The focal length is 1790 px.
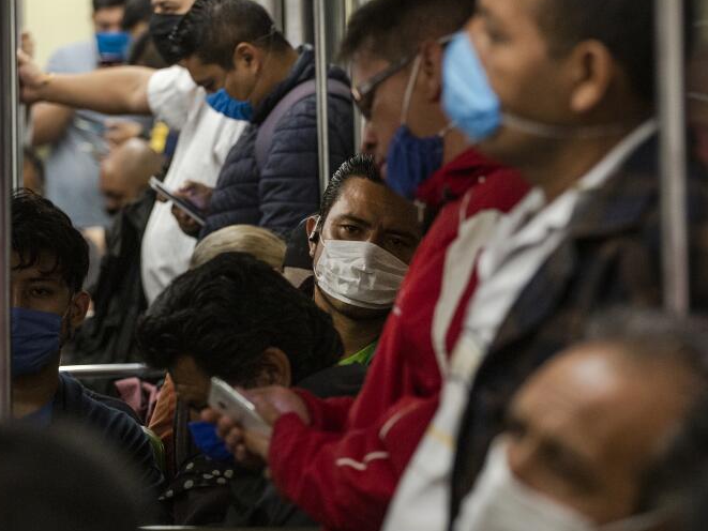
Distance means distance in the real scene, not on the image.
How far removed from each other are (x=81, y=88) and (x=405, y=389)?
3.91 metres

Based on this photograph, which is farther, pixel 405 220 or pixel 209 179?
pixel 209 179

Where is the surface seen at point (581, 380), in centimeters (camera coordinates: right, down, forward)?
(24, 12, 189)

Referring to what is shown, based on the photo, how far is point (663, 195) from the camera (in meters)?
2.04

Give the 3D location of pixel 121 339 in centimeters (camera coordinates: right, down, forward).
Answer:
(-73, 23, 563)

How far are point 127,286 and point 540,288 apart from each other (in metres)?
3.90

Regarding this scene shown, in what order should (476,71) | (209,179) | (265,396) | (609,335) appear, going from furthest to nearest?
(209,179) > (265,396) > (476,71) > (609,335)

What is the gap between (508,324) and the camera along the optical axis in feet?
6.90

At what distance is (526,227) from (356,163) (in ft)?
5.78

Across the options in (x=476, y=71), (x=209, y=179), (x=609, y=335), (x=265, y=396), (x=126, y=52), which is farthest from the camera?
(x=126, y=52)

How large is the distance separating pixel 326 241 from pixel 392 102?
1108mm

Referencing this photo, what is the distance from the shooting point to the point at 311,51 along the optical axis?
5063 mm

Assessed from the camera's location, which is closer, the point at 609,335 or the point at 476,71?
the point at 609,335

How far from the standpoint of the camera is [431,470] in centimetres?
222

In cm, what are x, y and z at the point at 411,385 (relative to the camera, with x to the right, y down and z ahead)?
(8, 18, 261)

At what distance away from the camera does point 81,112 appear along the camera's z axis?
30.2 feet

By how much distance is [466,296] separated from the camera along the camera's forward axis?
8.09ft

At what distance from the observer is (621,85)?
220 cm

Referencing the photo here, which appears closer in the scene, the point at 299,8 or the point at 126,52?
the point at 299,8

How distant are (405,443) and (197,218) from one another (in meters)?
2.85

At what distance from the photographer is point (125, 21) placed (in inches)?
328

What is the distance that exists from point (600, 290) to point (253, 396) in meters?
0.97

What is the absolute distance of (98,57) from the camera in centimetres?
888
